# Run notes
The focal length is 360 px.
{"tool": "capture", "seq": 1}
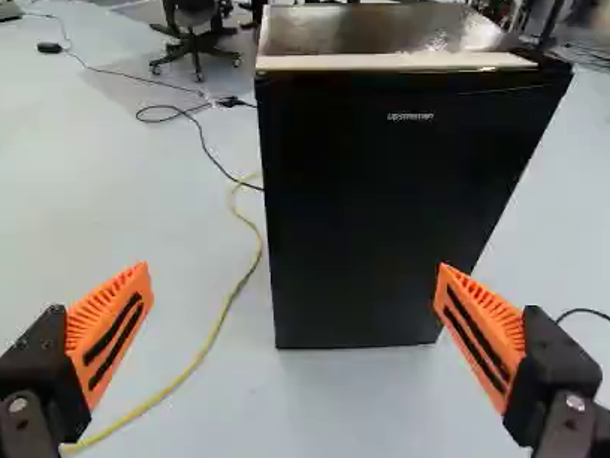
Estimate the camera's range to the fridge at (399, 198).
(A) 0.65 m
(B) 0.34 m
(A)
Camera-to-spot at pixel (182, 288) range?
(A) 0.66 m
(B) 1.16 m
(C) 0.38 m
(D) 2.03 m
(B)
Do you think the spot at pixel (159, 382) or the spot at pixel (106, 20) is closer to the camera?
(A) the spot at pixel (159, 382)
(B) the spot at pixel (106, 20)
(A)
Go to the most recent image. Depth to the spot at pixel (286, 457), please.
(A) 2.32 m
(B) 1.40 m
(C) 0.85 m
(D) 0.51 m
(C)
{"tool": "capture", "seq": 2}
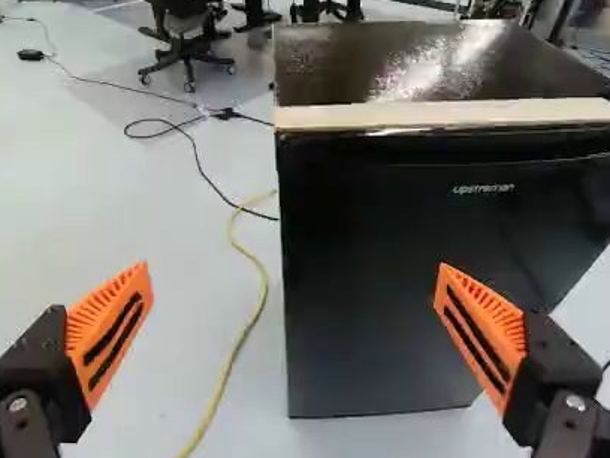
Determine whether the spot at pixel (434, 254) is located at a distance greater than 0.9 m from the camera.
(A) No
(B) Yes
(A)
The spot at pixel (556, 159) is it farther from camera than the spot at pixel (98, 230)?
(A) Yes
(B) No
(B)
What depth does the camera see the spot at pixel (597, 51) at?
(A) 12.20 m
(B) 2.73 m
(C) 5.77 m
(B)
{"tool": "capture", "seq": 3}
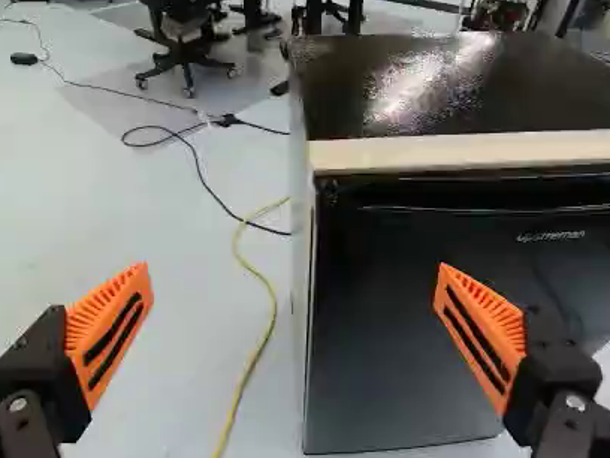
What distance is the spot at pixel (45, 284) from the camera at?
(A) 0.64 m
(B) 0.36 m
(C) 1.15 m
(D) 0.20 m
(C)
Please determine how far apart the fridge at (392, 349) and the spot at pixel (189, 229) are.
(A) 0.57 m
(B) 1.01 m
(B)
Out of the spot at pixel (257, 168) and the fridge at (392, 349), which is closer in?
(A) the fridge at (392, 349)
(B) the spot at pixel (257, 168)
(A)
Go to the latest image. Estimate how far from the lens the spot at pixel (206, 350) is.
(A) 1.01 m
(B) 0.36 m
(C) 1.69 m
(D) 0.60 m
(A)
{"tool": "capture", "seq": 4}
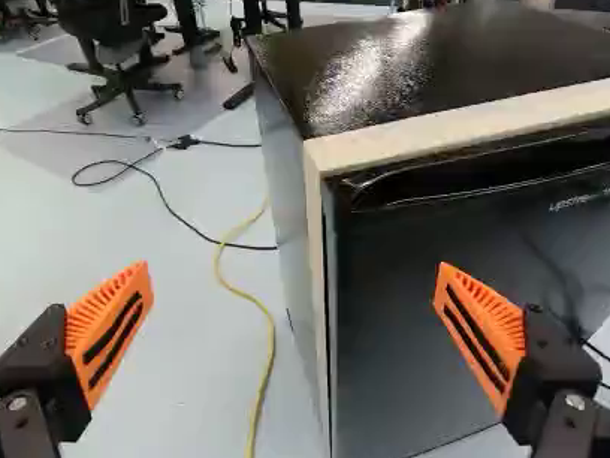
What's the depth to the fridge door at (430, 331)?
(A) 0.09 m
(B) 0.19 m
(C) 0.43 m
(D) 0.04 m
(C)
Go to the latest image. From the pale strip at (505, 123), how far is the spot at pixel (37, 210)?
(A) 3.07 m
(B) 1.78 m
(B)
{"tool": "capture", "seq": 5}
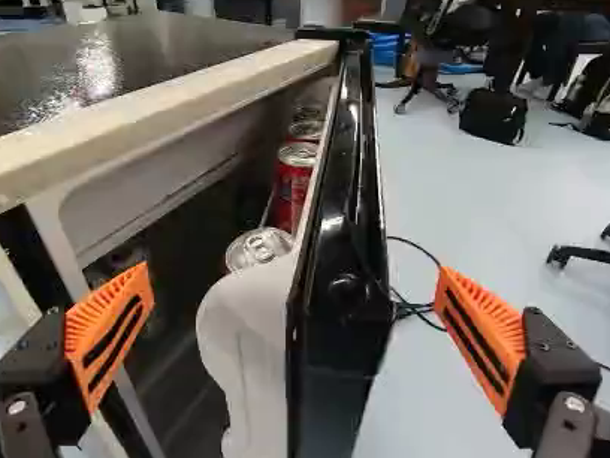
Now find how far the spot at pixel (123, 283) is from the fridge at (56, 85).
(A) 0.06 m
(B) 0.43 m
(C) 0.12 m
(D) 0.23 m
(D)
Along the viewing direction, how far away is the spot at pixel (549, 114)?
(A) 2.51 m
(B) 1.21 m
(A)
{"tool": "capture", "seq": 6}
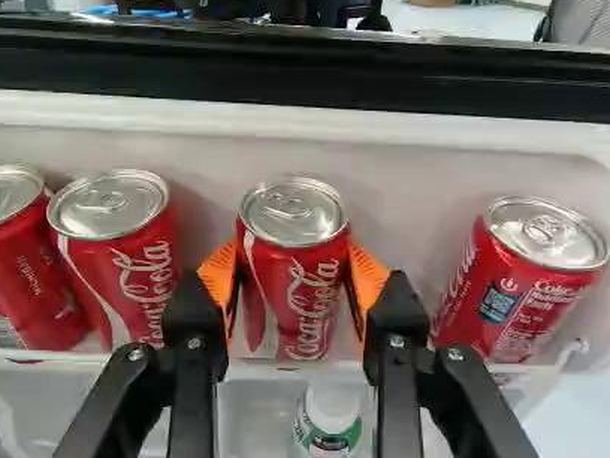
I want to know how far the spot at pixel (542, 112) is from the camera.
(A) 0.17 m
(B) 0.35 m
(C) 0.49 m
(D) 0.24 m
(A)
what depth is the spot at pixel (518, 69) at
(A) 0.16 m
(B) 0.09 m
(A)
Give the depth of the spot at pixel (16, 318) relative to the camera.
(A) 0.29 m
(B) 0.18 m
(B)
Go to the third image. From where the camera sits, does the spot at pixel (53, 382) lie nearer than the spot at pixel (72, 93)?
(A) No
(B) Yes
(B)
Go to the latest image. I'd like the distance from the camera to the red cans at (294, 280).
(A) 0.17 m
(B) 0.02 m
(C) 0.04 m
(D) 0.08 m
(A)
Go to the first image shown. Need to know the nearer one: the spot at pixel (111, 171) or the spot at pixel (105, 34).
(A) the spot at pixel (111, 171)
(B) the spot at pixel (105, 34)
(A)
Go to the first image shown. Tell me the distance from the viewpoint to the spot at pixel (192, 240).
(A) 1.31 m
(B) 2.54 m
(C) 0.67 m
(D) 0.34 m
(A)
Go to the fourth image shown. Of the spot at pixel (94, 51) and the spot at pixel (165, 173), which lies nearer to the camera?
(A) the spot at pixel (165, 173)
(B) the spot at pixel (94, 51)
(A)
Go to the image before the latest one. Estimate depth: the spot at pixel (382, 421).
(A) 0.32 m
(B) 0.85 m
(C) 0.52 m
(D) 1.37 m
(B)
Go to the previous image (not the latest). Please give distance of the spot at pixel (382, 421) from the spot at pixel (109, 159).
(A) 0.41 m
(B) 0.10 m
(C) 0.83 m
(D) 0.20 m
(C)
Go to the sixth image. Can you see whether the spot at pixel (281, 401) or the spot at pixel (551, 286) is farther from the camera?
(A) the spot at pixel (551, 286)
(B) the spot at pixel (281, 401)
(B)
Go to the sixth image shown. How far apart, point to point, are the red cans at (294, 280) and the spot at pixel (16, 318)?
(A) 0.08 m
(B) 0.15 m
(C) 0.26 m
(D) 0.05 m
(B)
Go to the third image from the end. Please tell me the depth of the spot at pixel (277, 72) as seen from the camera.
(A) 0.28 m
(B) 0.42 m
(B)
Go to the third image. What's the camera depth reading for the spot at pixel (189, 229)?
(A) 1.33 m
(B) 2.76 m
(A)
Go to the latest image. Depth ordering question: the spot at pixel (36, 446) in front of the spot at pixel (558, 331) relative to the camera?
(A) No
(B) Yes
(A)
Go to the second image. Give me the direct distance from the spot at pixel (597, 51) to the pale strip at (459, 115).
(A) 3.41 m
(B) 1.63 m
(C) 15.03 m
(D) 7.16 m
(A)
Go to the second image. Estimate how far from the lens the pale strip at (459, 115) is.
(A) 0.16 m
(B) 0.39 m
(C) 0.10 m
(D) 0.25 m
(B)
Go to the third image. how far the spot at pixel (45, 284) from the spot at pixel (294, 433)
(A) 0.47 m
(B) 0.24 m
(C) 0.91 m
(C)
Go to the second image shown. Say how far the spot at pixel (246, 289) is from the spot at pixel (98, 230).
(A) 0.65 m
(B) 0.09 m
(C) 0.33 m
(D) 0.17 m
(A)
